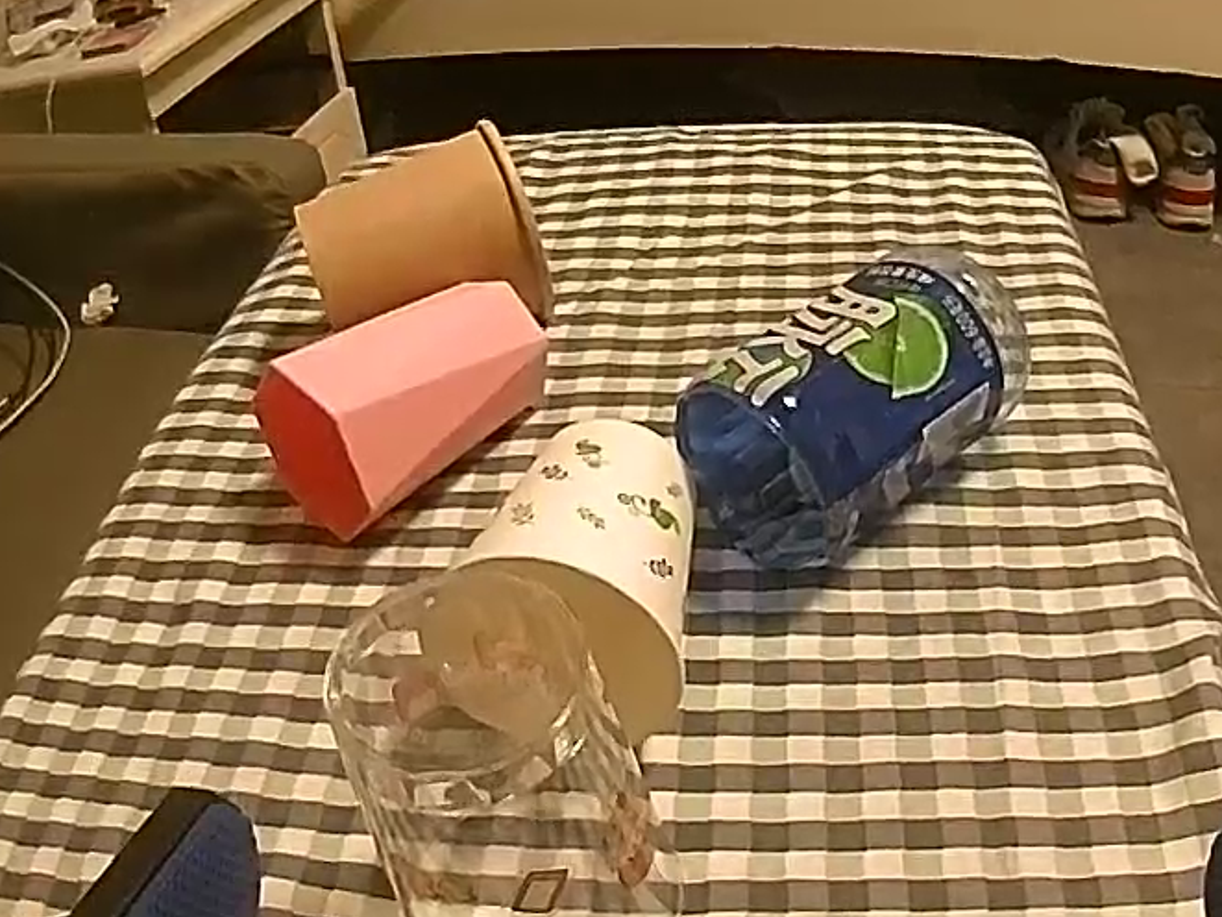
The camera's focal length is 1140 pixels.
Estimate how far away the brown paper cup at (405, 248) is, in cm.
43.9
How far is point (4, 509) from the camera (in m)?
0.721
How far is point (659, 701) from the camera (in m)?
0.297
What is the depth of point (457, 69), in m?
1.759
